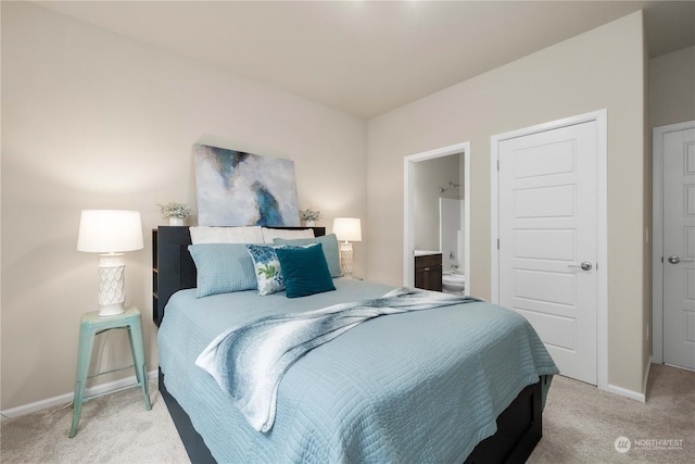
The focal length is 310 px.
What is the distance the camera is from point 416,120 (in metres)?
3.67

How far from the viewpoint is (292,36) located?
97.0 inches

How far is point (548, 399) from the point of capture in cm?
223

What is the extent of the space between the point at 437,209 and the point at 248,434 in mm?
4514

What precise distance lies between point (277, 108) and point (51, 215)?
6.99 feet

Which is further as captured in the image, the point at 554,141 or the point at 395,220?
the point at 395,220

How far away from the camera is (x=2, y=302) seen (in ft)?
6.57

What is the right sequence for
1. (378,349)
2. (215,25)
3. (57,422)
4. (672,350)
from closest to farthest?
(378,349)
(57,422)
(215,25)
(672,350)

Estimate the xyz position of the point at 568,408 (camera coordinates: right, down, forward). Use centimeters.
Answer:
(150, 120, 212)

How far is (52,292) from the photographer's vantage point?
2.16 metres

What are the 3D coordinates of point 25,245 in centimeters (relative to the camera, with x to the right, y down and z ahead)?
(-214, 9, 207)

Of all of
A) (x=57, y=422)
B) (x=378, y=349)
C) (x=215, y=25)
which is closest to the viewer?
(x=378, y=349)

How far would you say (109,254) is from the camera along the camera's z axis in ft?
7.06

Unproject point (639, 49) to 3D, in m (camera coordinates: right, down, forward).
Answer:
(2.05, -1.28, 2.19)

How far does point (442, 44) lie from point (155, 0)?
2124mm

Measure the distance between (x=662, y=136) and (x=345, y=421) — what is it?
3667 millimetres

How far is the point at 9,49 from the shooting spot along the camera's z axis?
2027 millimetres

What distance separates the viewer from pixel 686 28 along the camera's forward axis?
237 cm

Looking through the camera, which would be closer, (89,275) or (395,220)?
(89,275)

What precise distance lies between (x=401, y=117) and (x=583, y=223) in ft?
7.44

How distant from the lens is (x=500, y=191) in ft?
9.64

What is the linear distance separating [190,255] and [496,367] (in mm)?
2181

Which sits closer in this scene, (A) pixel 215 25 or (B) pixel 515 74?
(A) pixel 215 25
